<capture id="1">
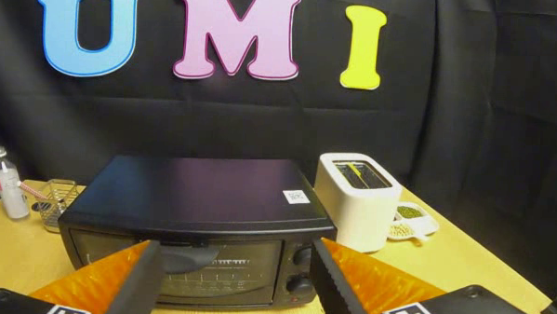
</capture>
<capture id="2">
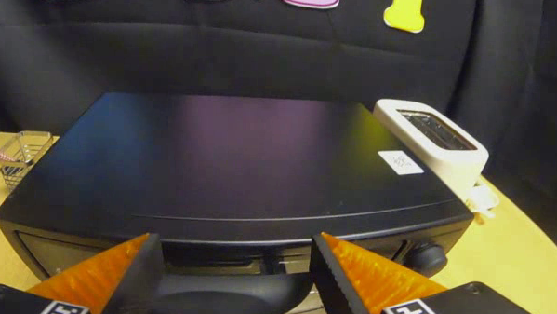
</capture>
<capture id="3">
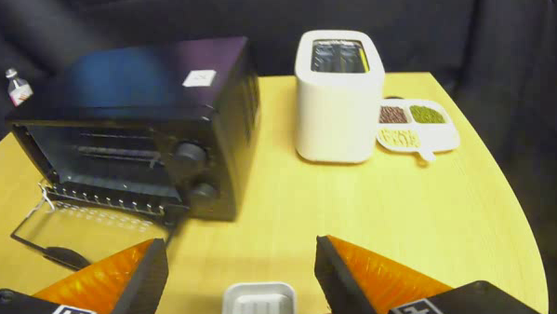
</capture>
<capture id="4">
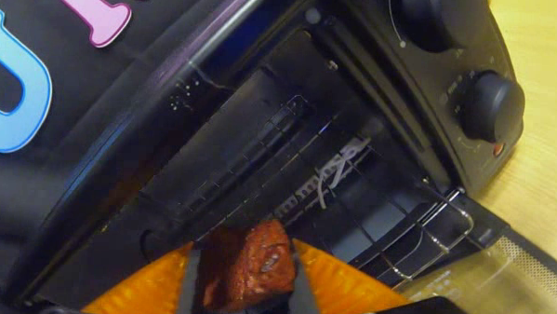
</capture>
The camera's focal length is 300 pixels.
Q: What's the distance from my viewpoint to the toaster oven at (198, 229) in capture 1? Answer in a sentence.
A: By my estimate, the toaster oven at (198, 229) in capture 1 is 29.2 centimetres from the camera.
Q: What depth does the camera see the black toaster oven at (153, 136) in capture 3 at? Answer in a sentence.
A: The distance from the camera to the black toaster oven at (153, 136) in capture 3 is 28.3 centimetres.
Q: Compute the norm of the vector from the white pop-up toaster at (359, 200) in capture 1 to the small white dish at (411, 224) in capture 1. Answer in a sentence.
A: Measured point to point, the white pop-up toaster at (359, 200) in capture 1 and the small white dish at (411, 224) in capture 1 are 20.6 centimetres apart.
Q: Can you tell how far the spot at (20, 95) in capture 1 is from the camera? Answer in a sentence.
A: The distance from the camera to the spot at (20, 95) in capture 1 comes out to 59.6 centimetres.
